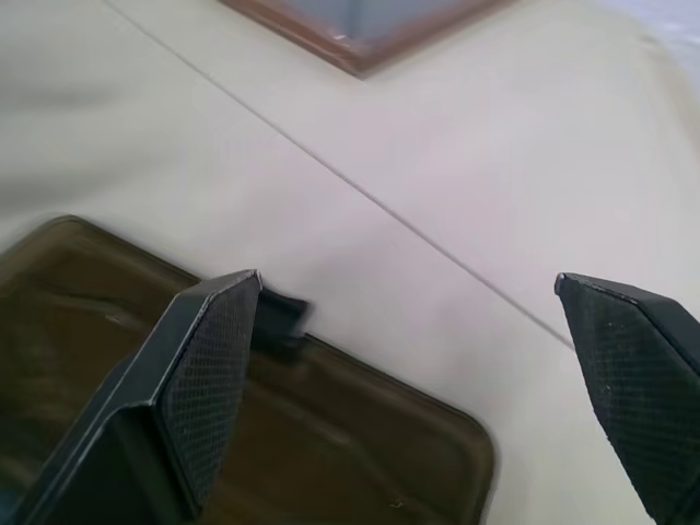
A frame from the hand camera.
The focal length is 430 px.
<question>Find the depth of the surface at (429, 431). Use cm.</question>
<answer>roughly 16.3 cm</answer>
<question>What's the spatial distance between the surface at (342, 360) and the surface at (429, 431) (cm)?</question>
<answer>roughly 4.3 cm</answer>
<question>Depth to the surface at (636, 441), please. Use cm.</question>
<answer>roughly 7.2 cm</answer>
<question>What depth does the camera see the surface at (301, 50) at (cm)?</question>
<answer>roughly 34.2 cm</answer>
<question>In this image, is the surface at (431, 242) over 38 cm away from the camera? Answer yes or no.</question>
<answer>no</answer>
<question>Work out whether the surface at (258, 106) or the surface at (342, 360) is the more distant one.</question>
<answer>the surface at (258, 106)</answer>
